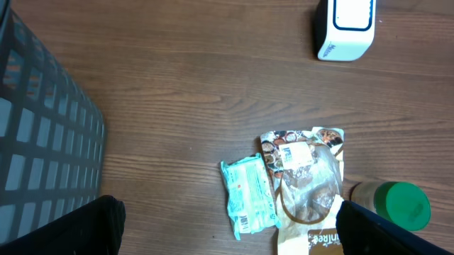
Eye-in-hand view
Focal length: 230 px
> If a robot that mixes up left and right were told to grab the one on the left in this view, which of the green-lidded jar or the teal snack packet located at (251, 211) would it grab?
The green-lidded jar
> If arms enter from the left and right edges of the photo and the nearer arm always does the grasp, should the left arm take the green-lidded jar?
No
